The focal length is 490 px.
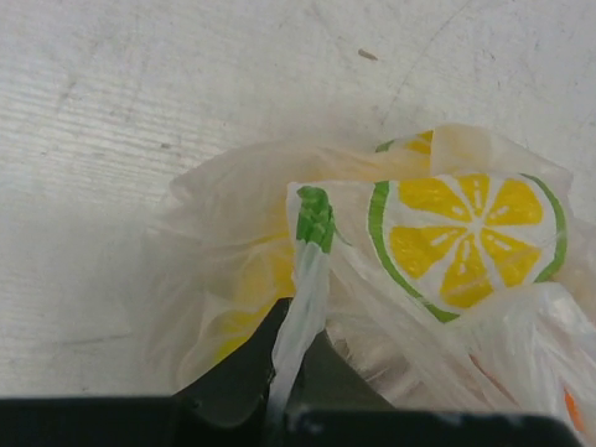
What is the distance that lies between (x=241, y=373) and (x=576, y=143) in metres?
0.34

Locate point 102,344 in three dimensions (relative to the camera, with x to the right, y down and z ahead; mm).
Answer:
(-95, 59, 235)

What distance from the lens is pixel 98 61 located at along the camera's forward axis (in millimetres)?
229

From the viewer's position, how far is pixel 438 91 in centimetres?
29.7

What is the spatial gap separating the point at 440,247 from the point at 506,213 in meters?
0.02

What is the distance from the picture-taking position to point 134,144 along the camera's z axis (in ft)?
0.78

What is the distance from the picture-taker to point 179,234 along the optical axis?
0.807 feet

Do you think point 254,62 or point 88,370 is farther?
point 254,62

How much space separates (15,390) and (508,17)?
1.145 feet

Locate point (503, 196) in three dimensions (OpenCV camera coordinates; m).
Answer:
(0.064, -0.008, 0.149)

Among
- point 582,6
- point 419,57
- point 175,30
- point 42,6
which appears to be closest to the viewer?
point 42,6

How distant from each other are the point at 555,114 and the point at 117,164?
0.28m

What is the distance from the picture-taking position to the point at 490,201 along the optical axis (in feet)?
0.49

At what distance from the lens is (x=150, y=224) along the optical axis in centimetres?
24.1

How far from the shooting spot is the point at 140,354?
24.1cm

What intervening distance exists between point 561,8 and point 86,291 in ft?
1.13

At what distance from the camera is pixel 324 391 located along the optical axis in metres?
0.08

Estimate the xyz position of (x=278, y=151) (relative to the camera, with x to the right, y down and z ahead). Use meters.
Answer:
(-0.010, -0.038, 0.262)

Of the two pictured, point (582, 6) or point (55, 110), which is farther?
point (582, 6)

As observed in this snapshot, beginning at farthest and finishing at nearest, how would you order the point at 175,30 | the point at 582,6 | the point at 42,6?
the point at 582,6 > the point at 175,30 > the point at 42,6

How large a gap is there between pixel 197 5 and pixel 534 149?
0.23m

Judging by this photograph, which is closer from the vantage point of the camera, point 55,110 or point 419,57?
point 55,110

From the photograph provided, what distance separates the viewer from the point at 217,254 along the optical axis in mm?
251
